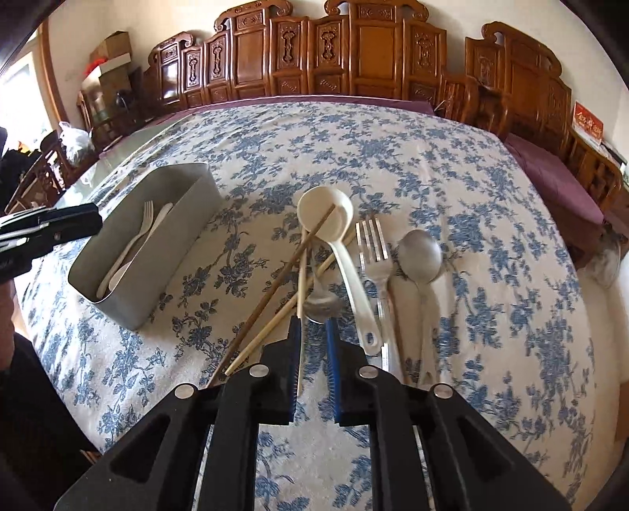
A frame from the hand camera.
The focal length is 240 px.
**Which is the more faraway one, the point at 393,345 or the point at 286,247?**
the point at 286,247

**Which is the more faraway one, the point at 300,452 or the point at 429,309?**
the point at 429,309

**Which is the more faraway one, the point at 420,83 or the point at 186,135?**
the point at 420,83

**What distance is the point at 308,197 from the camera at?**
around 244 millimeters

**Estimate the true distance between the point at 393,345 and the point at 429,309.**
around 47 millimeters

